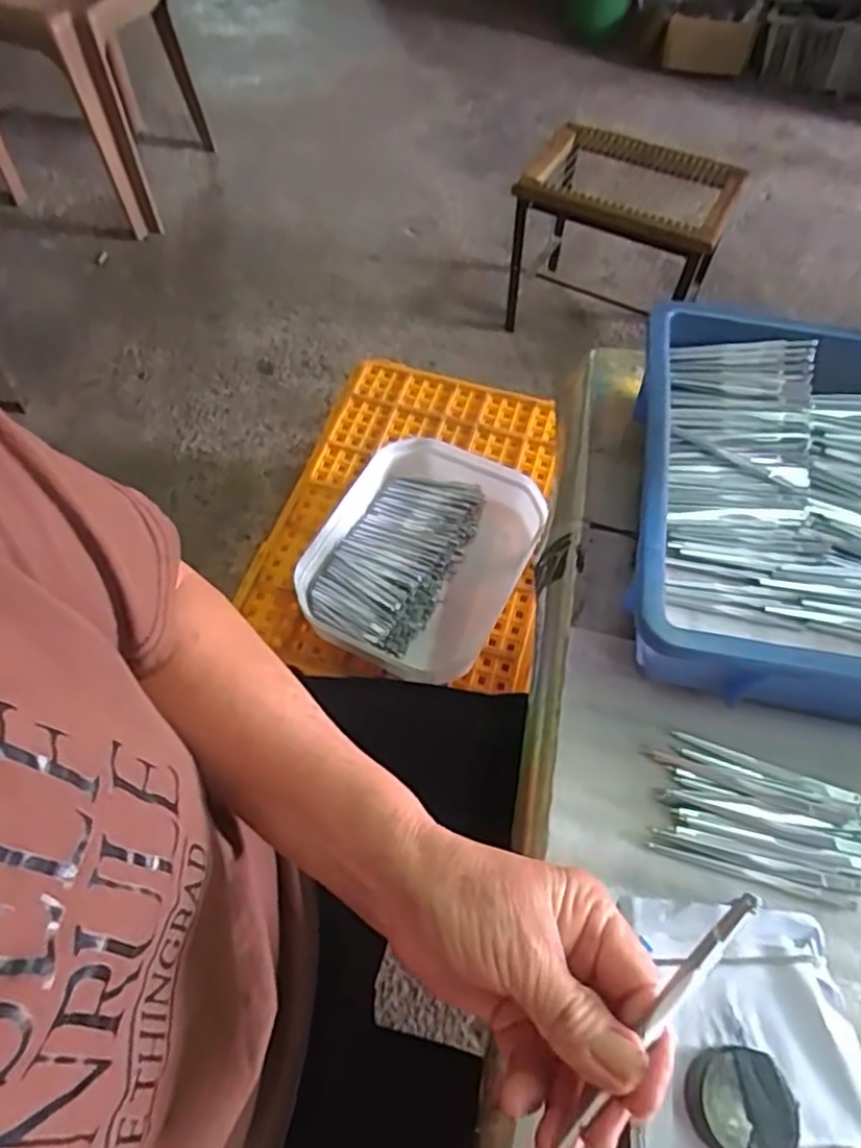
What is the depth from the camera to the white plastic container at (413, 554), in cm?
79.9
